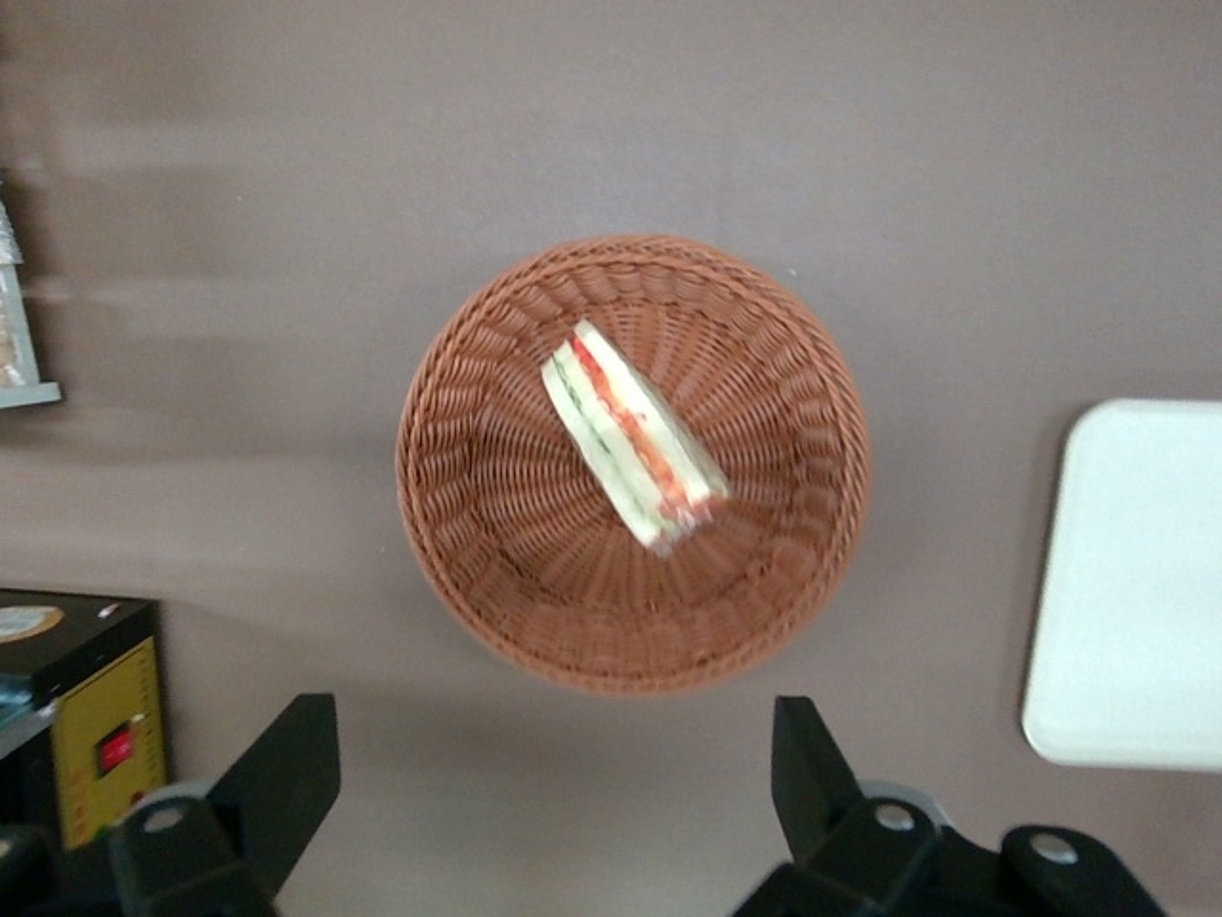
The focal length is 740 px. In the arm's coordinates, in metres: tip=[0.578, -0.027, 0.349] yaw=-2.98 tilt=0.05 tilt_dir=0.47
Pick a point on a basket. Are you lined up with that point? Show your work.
Basket: pixel (520, 539)
Spot straight below the gripper: (612, 484)
Error right in the image: about -0.071 m
Error up in the image: about -0.060 m
Image right, in the arm's axes = (cos(yaw), sin(yaw)) = (cos(-2.98), sin(-2.98)) = (-0.987, -0.161)
Image up, in the arm's axes = (-sin(yaw), cos(yaw)) = (0.161, -0.987)
Move = error right * image right + error up * image up = -0.071 * (-0.987, -0.161) + (-0.060) * (0.161, -0.987) = (0.060, 0.071) m
Goal = tip + move = (0.578, -0.027) + (0.060, 0.071) = (0.638, 0.044) m
Length of the move = sqrt(0.060^2 + 0.071^2) = 0.093 m
Lined up (within 0.02 m)? 0.093 >= 0.02, so no
